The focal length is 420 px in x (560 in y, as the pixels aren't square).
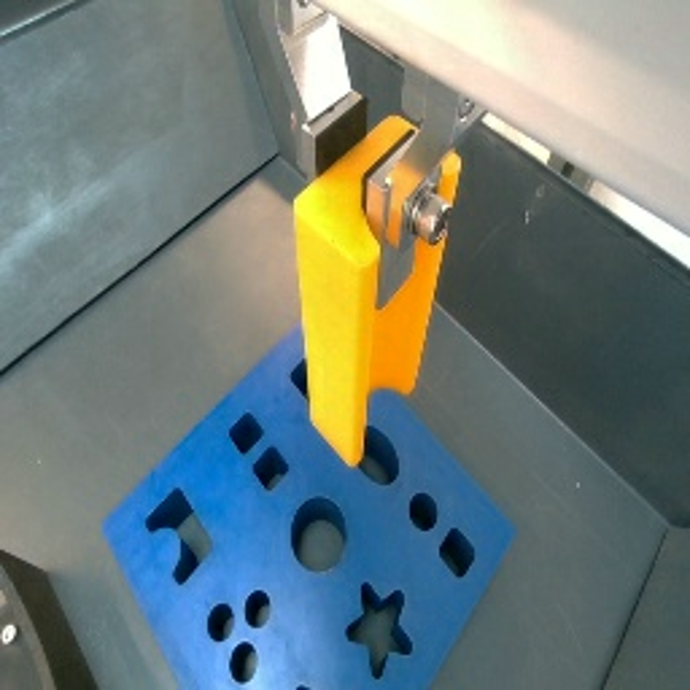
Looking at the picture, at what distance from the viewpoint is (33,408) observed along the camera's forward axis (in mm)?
415

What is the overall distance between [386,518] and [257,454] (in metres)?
0.11

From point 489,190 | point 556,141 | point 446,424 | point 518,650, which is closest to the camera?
point 556,141

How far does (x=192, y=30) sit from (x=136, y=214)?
18.1 centimetres

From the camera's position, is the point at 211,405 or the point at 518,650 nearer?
the point at 518,650

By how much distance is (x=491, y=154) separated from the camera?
35.8 centimetres

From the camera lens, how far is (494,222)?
0.38 m

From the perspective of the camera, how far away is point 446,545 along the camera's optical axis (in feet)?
1.14

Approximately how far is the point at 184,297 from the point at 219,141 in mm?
166

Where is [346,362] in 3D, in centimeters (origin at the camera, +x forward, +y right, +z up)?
(15.1, 0.3, -0.5)

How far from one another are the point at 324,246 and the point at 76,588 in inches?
14.03

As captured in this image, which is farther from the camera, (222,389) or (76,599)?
(222,389)

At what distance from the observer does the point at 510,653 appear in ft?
1.09

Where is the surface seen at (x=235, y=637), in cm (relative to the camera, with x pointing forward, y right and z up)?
(29.1, -7.1, -15.3)

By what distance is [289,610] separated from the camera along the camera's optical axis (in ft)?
0.98

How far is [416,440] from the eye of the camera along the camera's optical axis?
0.35 metres

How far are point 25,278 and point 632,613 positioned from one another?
617mm

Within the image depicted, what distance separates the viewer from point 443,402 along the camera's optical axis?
425 millimetres

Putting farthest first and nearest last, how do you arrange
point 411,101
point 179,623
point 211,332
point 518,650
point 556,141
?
point 211,332 → point 518,650 → point 179,623 → point 411,101 → point 556,141

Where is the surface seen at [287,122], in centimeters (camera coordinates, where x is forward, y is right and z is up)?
(54.1, -6.5, 21.5)

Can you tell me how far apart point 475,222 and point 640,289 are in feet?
0.46

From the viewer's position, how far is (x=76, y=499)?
37.9 centimetres

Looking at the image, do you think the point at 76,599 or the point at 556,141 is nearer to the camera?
the point at 556,141
